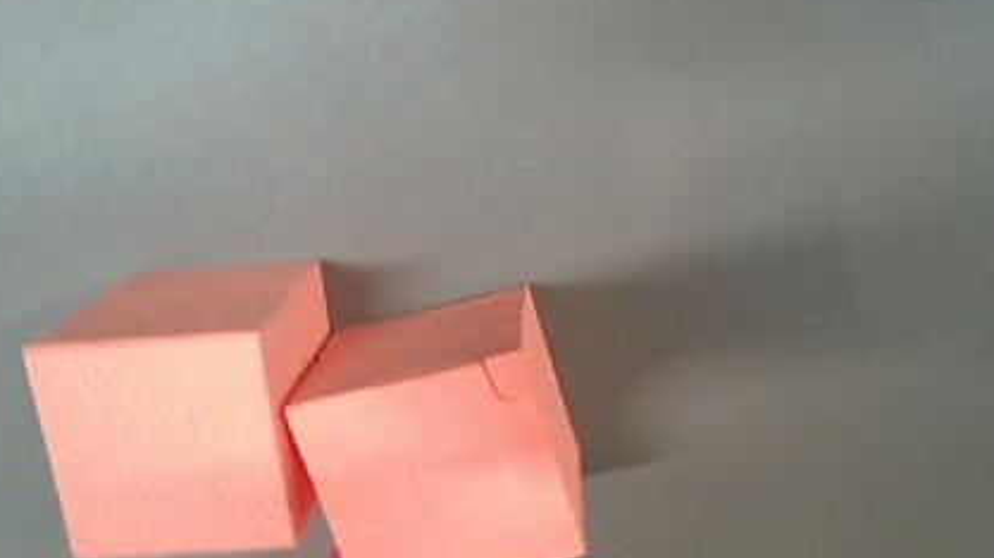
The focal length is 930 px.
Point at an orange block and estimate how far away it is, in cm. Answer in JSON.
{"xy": [163, 385], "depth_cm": 22.5}
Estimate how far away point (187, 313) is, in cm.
24.0
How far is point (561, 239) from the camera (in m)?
0.276
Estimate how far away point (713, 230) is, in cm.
27.5
